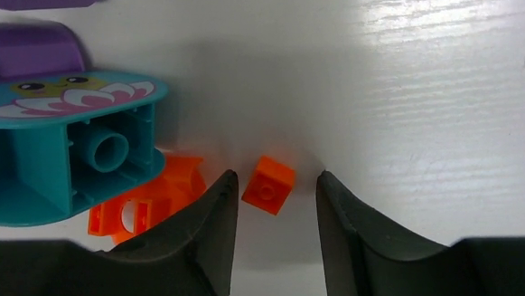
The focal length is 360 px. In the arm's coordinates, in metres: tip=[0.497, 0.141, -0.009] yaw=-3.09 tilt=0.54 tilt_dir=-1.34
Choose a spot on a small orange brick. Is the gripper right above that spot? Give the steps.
Small orange brick: at (267, 186)
Spot straight below the gripper: (277, 178)
Offset right in the image ~ -0.003 m
Offset up in the image ~ 0.002 m
Image right, in the arm's axes = (cos(yaw), sin(yaw)) = (cos(-3.09), sin(-3.09)) = (-0.999, -0.052)
Image up, in the arm's axes = (-sin(yaw), cos(yaw)) = (0.052, -0.999)
Move = offset right * image right + offset up * image up = -0.003 * (-0.999, -0.052) + 0.002 * (0.052, -0.999) = (0.003, -0.002) m
New position = tip + move = (0.497, 0.141) + (0.003, -0.002) = (0.500, 0.139) m
Length of the move = sqrt(0.003**2 + (-0.002)**2) = 0.004 m
Lined up (within 0.02 m)? 0.004 < 0.02, so yes
